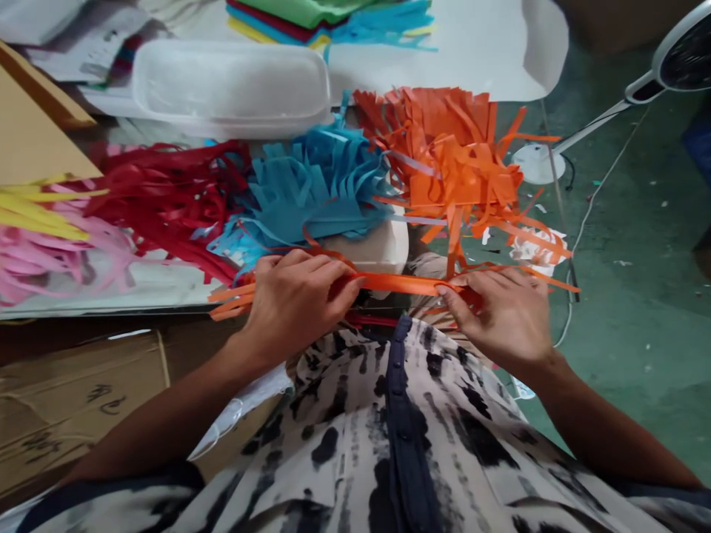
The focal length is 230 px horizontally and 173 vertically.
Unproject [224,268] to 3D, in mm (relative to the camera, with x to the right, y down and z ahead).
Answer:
(-150, 2, 277)

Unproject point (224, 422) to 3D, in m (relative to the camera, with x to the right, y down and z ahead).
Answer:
(-0.319, 0.503, 0.583)

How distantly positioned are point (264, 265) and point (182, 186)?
14.6 cm

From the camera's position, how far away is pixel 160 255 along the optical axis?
28.1 centimetres

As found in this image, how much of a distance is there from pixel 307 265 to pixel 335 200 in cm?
11.6

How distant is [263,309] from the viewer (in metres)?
0.216

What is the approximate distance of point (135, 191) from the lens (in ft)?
0.806

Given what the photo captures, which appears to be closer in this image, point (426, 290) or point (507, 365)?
point (507, 365)

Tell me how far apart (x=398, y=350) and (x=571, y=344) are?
4.101ft

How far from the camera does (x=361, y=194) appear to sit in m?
0.281

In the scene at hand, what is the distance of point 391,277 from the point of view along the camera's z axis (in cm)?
26.7

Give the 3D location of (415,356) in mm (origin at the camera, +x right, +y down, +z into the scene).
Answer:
(109, 216, 415)

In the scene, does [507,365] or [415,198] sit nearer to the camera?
[507,365]

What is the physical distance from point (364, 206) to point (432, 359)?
1.215 ft

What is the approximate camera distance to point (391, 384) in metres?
0.325

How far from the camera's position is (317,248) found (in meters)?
0.272

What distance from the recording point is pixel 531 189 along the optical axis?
115.2 cm

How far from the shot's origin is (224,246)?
266mm

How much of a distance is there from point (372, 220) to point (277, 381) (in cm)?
83.3

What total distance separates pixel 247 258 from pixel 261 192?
9.9 centimetres

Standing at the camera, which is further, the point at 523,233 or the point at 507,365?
the point at 523,233
